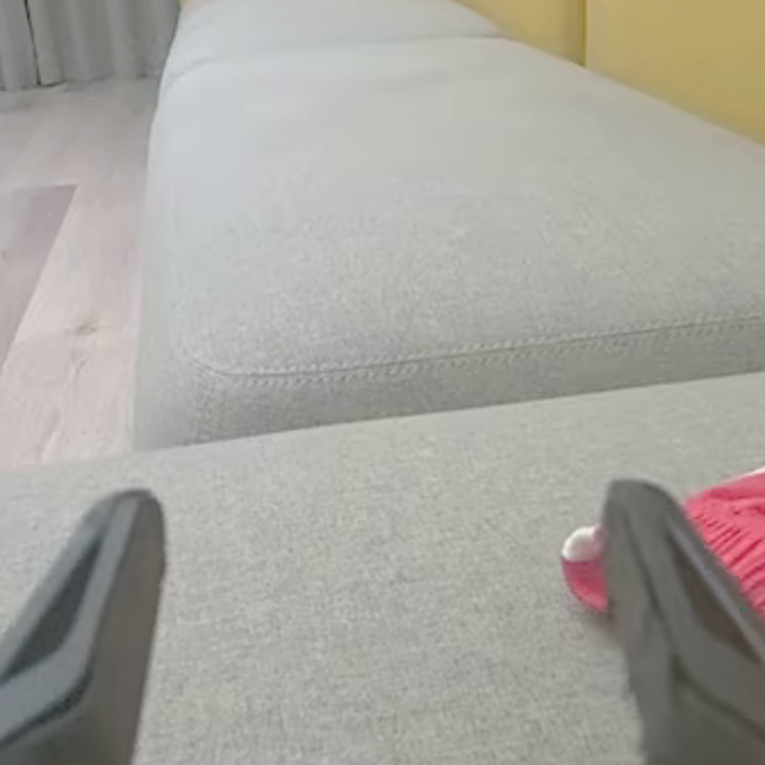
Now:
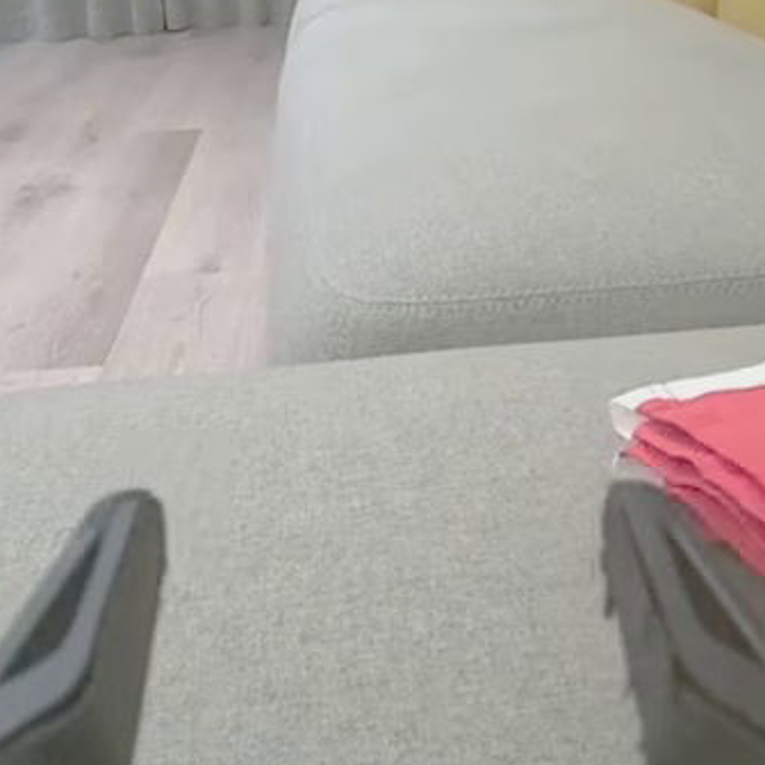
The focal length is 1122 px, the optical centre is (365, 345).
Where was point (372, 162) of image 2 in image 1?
[239, 224]
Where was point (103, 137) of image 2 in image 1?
out of view
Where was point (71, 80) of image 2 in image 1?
out of view
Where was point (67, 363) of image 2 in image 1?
out of view
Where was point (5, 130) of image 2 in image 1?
out of view
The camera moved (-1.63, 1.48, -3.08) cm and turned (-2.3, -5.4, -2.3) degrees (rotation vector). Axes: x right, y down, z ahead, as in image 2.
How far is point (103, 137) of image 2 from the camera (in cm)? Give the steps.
Same point in image 1: out of view, so can't triangulate
Depth ~ 243.8 cm
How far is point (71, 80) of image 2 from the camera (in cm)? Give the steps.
Same point in image 1: out of view, so can't triangulate
Depth ~ 303.6 cm
